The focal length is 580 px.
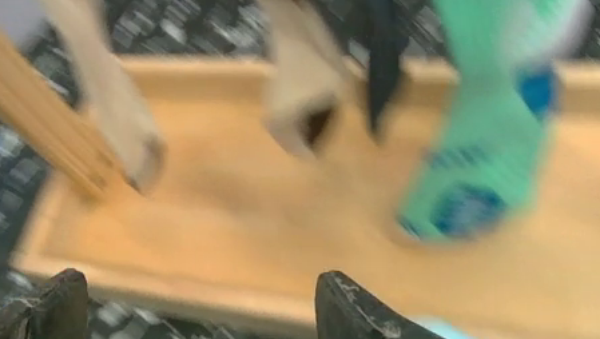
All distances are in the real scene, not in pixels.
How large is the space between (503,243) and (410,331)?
1.291 feet

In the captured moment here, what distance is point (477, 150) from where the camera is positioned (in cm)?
37.4

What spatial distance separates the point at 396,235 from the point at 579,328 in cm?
14.5

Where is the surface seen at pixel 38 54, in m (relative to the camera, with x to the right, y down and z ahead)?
(-0.322, -0.143, 0.690)

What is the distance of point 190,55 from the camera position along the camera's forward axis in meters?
0.639

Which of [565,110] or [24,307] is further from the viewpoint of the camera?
[565,110]

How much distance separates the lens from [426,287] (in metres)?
0.458

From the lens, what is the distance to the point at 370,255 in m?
0.478

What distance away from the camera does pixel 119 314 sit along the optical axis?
495mm

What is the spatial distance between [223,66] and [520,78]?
0.960ft

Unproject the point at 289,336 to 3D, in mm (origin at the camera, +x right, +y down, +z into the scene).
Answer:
(-9, 134, 455)

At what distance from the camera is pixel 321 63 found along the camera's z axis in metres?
0.293

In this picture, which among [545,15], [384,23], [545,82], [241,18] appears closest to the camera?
[384,23]

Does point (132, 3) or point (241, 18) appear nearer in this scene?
point (241, 18)

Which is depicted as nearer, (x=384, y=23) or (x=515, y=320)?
(x=384, y=23)

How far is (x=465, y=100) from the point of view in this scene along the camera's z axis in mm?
336

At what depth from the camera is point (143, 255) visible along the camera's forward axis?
514 millimetres

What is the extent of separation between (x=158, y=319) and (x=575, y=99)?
387mm

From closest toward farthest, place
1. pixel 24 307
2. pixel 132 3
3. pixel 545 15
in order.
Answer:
pixel 24 307 → pixel 545 15 → pixel 132 3

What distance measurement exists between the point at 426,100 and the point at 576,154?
125 mm

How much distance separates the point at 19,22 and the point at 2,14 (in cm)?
2.7

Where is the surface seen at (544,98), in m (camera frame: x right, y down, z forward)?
(0.143, -0.041, 0.366)

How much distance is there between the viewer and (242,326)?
0.465 m
